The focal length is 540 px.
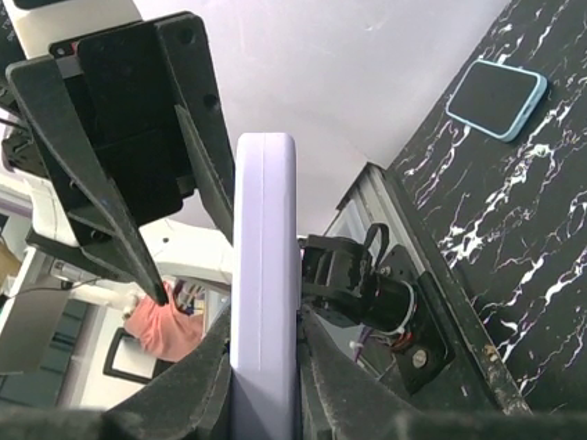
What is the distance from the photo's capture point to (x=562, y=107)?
1.777ft

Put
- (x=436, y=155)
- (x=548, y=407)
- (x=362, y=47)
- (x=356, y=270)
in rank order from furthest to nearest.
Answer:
(x=362, y=47) > (x=436, y=155) > (x=356, y=270) > (x=548, y=407)

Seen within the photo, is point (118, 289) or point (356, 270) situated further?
point (118, 289)

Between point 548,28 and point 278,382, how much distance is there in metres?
0.635

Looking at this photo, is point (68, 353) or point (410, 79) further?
point (68, 353)

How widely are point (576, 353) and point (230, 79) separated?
56.1 centimetres

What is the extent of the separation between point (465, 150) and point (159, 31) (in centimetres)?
48.7

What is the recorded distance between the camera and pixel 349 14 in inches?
29.35

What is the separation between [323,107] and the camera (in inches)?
31.97

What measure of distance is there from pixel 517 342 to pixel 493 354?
1.10 inches

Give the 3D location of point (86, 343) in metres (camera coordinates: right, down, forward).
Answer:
(-1.042, 0.623, 2.668)

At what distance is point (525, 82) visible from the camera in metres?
0.590

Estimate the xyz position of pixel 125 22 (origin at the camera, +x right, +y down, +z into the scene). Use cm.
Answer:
(-8.2, -9.6, 26.4)

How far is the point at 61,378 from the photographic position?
8.075 ft

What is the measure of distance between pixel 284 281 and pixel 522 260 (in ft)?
1.503

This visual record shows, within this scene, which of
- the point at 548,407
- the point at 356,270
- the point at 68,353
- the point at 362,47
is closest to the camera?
the point at 548,407

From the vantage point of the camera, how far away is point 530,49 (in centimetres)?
62.5

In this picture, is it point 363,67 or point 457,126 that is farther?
point 363,67

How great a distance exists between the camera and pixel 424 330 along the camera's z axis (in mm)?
591

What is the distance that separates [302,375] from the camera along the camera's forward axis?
0.095 metres

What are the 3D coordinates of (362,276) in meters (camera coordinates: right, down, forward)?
(0.072, 0.059, 0.572)

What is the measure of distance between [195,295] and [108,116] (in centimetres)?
126.0

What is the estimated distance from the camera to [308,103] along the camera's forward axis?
31.79 inches
